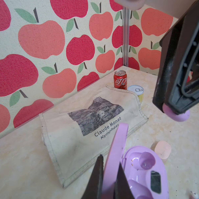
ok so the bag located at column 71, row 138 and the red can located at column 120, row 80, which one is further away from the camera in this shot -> the red can
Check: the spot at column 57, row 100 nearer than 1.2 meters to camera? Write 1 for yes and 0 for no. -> 1
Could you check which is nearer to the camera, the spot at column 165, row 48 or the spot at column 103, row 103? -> the spot at column 165, row 48
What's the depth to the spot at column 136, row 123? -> 0.426 meters
